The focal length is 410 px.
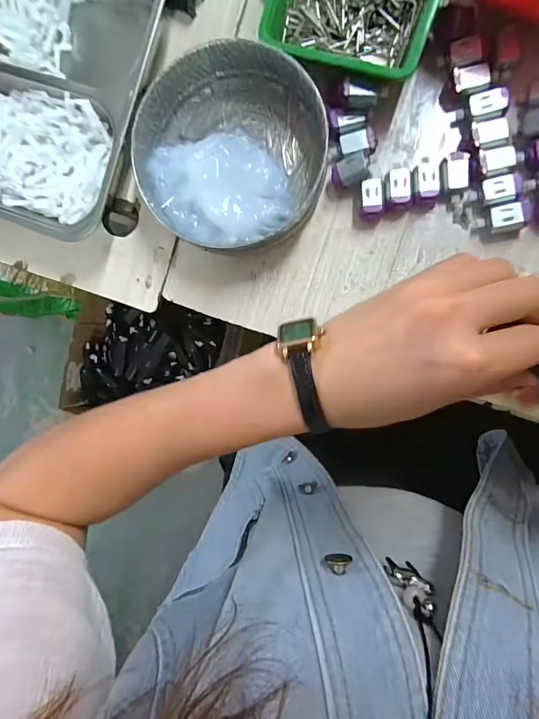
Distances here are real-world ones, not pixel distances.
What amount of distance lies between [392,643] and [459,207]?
0.283 metres

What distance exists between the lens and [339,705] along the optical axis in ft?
0.555

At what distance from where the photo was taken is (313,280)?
321 millimetres

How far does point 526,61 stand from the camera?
0.282 m

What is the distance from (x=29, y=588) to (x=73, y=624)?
1.15 inches

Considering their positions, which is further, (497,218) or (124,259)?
(124,259)

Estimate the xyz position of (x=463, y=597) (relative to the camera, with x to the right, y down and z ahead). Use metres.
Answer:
(0.102, 0.125, 0.213)

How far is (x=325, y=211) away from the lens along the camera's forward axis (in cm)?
31.6

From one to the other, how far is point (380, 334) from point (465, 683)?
160 mm

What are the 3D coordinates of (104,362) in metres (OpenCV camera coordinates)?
(-0.313, 0.006, 0.771)

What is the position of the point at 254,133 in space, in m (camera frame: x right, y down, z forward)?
(-0.012, -0.178, 0.319)

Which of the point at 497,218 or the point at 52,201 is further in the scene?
the point at 52,201

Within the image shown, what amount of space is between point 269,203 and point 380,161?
0.089 metres

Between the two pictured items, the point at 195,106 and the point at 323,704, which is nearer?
the point at 323,704

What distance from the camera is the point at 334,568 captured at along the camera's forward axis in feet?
0.770

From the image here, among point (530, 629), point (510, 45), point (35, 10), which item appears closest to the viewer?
point (530, 629)

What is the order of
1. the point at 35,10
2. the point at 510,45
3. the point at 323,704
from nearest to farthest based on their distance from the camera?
the point at 323,704
the point at 510,45
the point at 35,10

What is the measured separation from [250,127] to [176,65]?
0.066m

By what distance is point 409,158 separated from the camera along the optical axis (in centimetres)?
30.2

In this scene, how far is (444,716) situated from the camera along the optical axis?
17.6 centimetres

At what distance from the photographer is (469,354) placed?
0.532ft

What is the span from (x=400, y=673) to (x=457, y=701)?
0.025 meters

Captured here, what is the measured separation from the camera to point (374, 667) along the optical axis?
0.598ft
